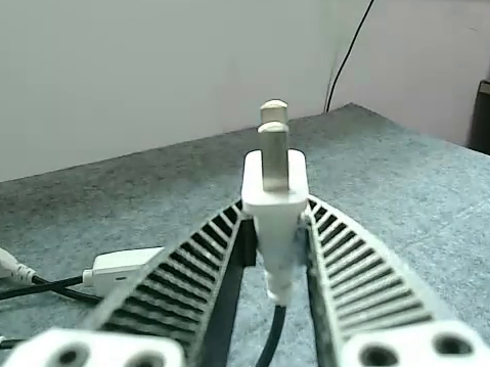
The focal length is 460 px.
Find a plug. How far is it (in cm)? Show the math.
Position in the image: (275, 186)
Endpoints: (242, 199), (307, 205)
Span in the image = sqrt((307 - 242)**2 + (205 - 199)**2) = 65 px
Actual span ~ 1.6 cm
Distance from the camera = focal length * actual span / span in the image = 460 * 1.6 / 65 = 11.3 cm
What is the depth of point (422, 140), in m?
0.65
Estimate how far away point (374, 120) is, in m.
0.73
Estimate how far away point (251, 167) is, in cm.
13.0
